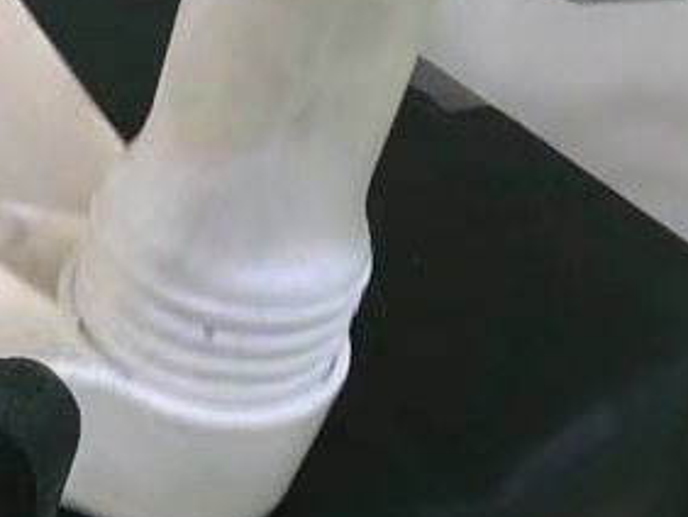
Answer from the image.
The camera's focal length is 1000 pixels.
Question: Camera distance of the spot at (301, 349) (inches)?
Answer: That's 8.8 in.

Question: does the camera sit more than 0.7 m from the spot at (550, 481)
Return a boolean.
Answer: False

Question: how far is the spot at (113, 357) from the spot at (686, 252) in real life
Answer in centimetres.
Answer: roughly 28.6 cm

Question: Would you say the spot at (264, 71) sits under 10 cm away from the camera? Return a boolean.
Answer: False

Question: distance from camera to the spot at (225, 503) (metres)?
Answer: It's 0.239 m away.

